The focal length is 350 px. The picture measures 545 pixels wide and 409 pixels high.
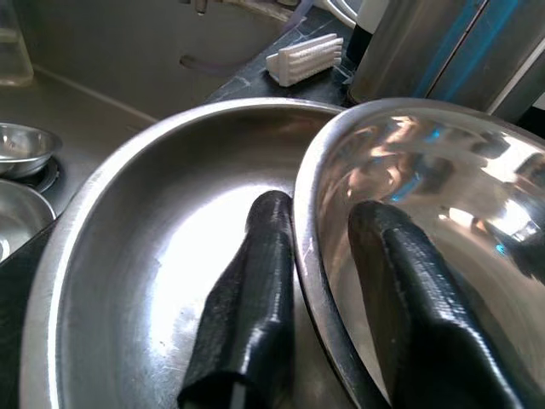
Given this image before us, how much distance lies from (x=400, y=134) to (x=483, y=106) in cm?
10.4

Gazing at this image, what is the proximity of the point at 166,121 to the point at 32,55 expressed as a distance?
57.4 centimetres

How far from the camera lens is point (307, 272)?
7.4cm

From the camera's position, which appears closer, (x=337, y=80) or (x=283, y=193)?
(x=283, y=193)

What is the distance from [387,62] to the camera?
22.4cm

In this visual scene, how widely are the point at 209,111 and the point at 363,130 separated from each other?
0.06 meters

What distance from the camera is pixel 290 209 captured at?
0.291 feet

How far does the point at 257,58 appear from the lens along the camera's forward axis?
27.1 cm

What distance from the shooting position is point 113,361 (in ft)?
0.30

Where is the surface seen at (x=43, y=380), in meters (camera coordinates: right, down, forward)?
(-0.045, 0.036, 0.067)

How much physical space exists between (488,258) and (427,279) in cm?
11.4

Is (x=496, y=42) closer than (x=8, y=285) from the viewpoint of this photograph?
No

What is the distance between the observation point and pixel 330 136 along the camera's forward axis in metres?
0.11

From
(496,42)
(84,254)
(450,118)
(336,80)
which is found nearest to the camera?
(84,254)

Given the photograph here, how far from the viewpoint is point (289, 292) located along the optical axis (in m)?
0.06

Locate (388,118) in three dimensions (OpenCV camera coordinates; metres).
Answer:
(0.043, -0.030, 0.131)

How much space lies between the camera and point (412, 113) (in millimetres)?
135
